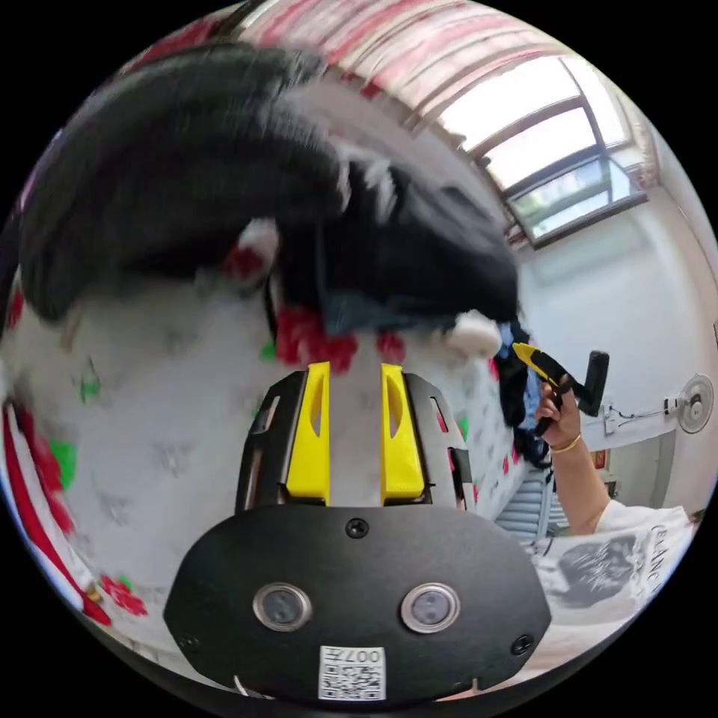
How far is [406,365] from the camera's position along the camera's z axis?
41.3cm

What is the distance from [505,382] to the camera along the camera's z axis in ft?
2.267

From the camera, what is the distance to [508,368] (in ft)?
2.365

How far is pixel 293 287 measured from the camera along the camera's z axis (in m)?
0.298

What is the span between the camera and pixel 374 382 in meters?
0.356
